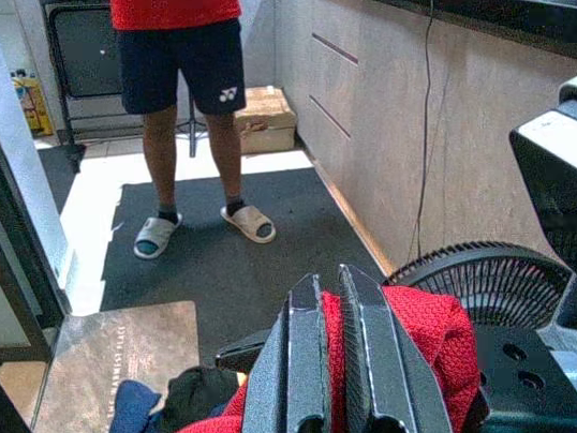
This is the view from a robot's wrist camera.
From the camera, how far is point (x=75, y=250)? (Unit: cm) A rough figure will do.
Answer: 124 cm
how far is it point (x=266, y=215) to point (x=396, y=116)
(Unit: cm) A rough figure will do.
Answer: 57 cm
Give the depth of point (x=94, y=343) relative to the camera. (Unit: cm) A rough figure will do.
Answer: 102 cm
What's the camera's distance to point (x=46, y=205)? (Unit: cm) A rough figure will do.
Answer: 109 cm
Point (x=396, y=116) or point (x=278, y=387), which one's closer?
Answer: Point (x=278, y=387)
I'd like to know which is nearer the camera: point (x=266, y=215) or point (x=85, y=274).
Answer: Point (x=85, y=274)
